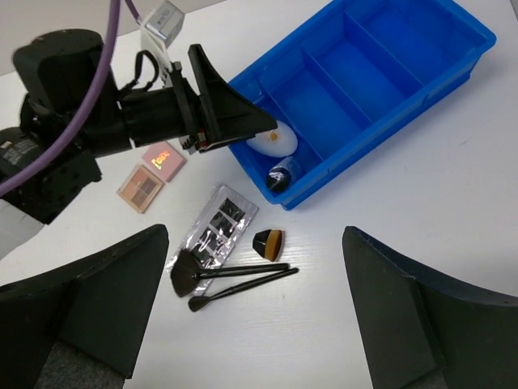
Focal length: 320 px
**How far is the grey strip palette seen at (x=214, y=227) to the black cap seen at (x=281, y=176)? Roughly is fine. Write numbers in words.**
Sixteen centimetres

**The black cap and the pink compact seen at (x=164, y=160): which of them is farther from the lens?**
The pink compact

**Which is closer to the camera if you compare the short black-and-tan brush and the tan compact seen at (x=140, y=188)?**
The short black-and-tan brush

